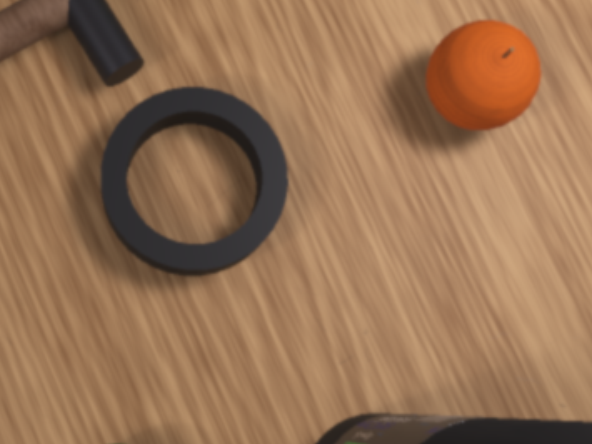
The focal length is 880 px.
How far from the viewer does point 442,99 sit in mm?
515

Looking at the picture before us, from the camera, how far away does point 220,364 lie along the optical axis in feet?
1.619

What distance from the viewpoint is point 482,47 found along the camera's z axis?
50.2 centimetres

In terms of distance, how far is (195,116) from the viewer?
0.504 m

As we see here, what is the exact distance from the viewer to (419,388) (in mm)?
514

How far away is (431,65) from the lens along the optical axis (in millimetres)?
521

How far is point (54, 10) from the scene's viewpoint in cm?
49.1
